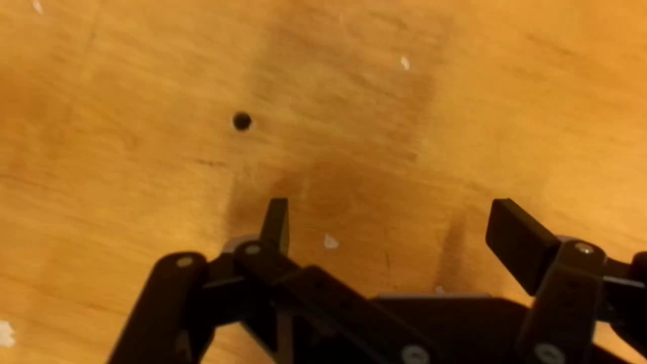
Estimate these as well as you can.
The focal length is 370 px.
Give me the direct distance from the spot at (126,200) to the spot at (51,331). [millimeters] Measured in 3D, the distance from the spot at (126,200) to the spot at (51,331) is 75 millimeters.
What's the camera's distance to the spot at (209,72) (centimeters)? The distance between the lens and the spot at (209,72) is 19.2 centimeters.
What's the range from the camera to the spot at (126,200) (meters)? The estimated depth of the spot at (126,200) from the camera is 0.195 meters.
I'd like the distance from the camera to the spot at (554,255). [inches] From the viewpoint of this photo, the spot at (554,255) is 4.8 inches away.
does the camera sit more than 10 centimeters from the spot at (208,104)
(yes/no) yes
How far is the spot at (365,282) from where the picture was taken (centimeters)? Measured from the camera, the spot at (365,282) is 19.5 centimeters away.
